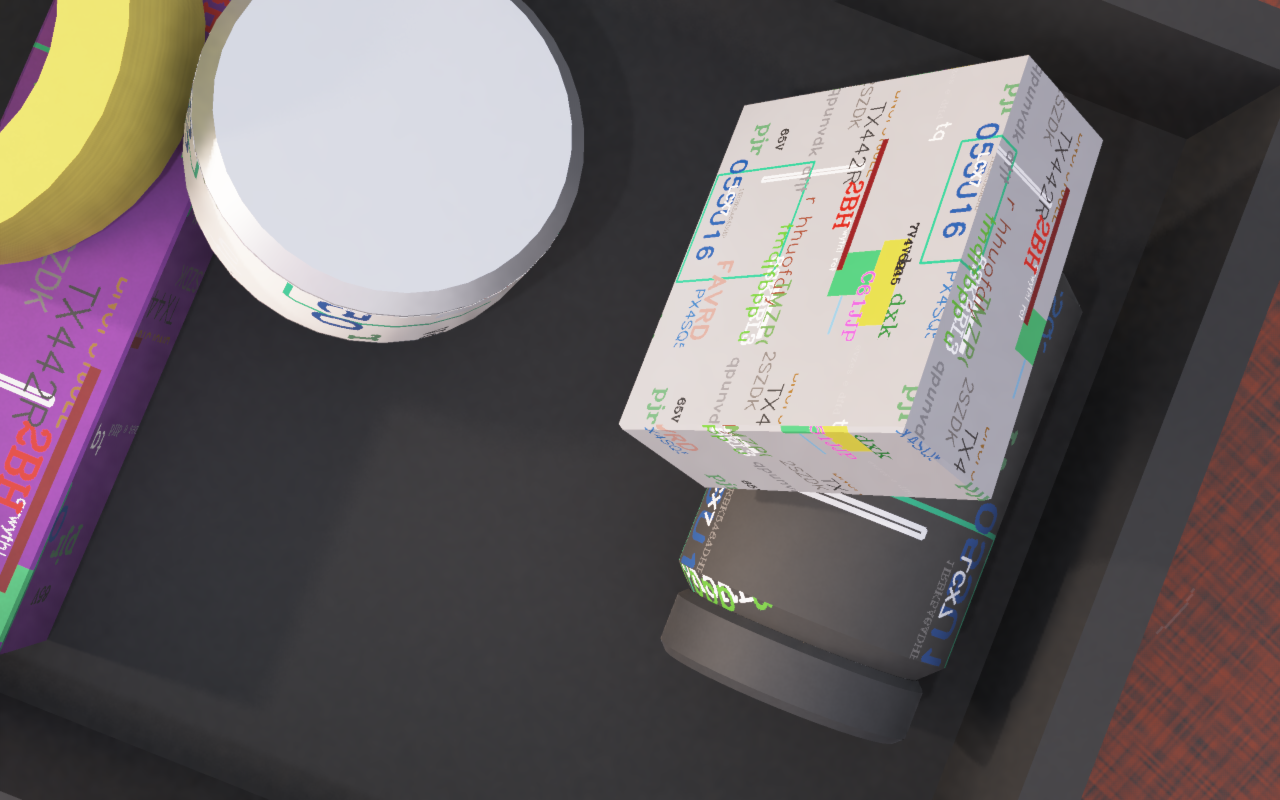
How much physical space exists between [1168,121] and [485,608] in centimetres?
20.6

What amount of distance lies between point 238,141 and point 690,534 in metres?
0.131

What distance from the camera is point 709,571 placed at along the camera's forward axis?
1.243 feet

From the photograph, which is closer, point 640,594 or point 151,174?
point 151,174

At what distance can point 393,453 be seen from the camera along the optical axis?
0.431m

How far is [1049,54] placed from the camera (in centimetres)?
41.0

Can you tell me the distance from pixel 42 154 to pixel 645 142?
150 mm

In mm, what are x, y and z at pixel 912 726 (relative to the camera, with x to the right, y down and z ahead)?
(67, 81, 429)

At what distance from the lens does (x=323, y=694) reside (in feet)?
1.408

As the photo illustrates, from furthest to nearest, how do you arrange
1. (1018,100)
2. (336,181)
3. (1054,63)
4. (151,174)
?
1. (1054,63)
2. (151,174)
3. (336,181)
4. (1018,100)

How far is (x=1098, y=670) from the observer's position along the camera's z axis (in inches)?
14.09

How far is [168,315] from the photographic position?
417mm

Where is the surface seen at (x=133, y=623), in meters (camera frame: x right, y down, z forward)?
(-0.125, 0.055, 0.430)

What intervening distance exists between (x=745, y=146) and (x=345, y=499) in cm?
13.8

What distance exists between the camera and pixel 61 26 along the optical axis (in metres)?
0.345

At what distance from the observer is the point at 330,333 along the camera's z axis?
386 mm

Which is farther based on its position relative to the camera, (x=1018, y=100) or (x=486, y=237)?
(x=486, y=237)

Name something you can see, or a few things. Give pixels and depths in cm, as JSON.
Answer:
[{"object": "can", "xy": [381, 157], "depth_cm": 36.7}]
